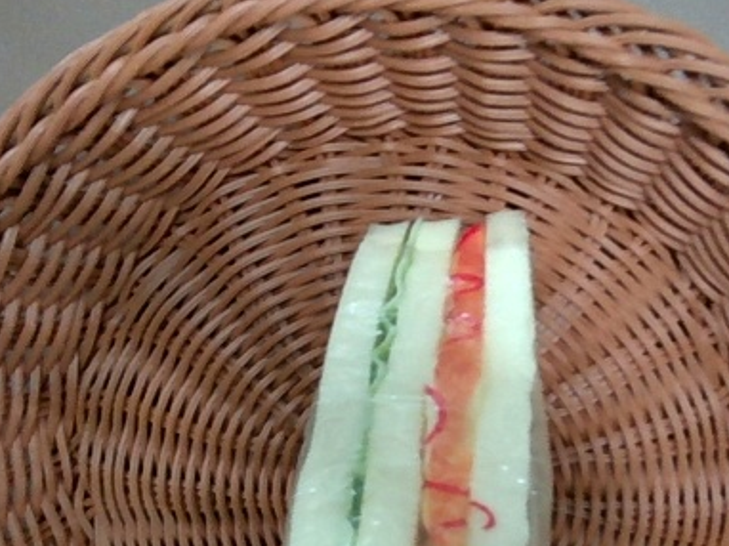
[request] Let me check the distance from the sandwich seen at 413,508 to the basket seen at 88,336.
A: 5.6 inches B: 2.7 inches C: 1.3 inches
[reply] A: 5.6 inches
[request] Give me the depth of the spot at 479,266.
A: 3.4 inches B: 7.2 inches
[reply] B: 7.2 inches
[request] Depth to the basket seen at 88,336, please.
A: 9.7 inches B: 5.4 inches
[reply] A: 9.7 inches
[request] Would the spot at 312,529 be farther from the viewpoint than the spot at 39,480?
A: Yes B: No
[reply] B: No
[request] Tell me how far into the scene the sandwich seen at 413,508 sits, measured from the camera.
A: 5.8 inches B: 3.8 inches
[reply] A: 5.8 inches
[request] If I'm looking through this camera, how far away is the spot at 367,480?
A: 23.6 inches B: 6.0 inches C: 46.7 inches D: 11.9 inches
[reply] B: 6.0 inches
